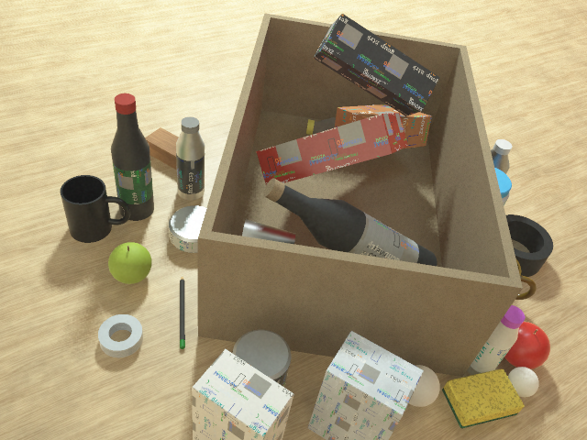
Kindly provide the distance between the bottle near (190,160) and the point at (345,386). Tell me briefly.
Roughly 49.1cm.
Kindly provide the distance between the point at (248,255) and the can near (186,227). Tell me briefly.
Roughly 27.3cm.
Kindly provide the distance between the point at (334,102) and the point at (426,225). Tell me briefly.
Roughly 34.5cm.
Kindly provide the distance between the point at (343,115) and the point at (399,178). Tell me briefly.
Roughly 19.3cm.
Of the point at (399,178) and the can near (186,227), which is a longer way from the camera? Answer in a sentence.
The point at (399,178) sits farther back.
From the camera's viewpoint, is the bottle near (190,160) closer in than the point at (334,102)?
yes
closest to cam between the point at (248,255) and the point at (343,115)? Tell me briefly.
The point at (248,255), I think.
